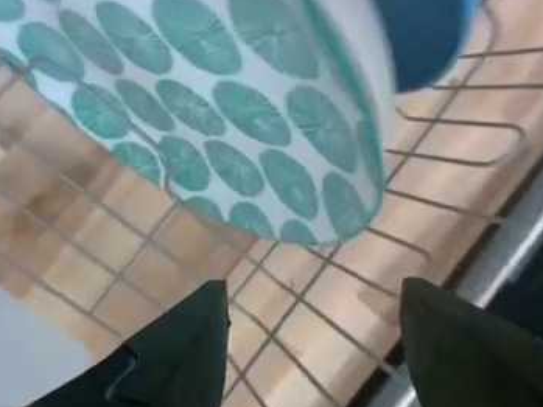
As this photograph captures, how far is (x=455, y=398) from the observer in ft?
0.258

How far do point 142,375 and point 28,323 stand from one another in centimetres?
19.4

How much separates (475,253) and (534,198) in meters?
0.063

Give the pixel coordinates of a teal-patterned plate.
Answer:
(207, 84)

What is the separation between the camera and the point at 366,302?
1.165 feet

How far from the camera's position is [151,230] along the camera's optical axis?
31.2 cm

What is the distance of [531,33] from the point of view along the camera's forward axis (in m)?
0.383

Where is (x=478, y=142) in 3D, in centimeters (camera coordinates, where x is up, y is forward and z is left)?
(4.5, 37.4, -15.4)

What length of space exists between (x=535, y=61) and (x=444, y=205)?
13.6cm

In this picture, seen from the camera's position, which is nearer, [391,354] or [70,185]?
[70,185]

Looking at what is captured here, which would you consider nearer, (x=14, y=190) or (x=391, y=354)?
(x=14, y=190)

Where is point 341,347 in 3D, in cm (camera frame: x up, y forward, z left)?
(-10.1, 35.2, -4.9)

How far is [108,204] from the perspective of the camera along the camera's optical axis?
0.304 meters

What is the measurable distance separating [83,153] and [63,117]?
23mm

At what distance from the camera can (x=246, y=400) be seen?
1.099ft

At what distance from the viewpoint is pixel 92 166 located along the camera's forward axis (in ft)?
0.988

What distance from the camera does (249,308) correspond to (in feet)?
1.089

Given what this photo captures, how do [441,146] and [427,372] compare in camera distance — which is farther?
[441,146]
